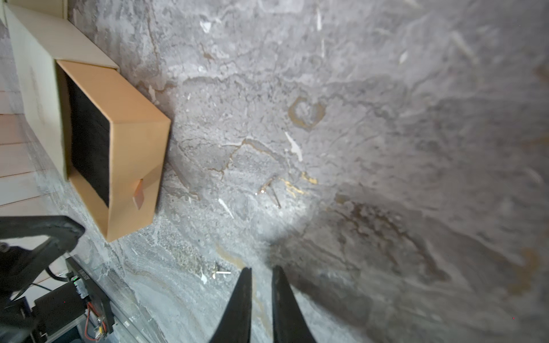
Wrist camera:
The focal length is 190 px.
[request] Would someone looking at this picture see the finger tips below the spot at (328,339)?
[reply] no
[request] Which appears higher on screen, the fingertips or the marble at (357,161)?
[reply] the marble at (357,161)
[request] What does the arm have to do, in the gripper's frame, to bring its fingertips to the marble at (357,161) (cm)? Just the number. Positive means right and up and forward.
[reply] (3.3, 5.9, 0.1)
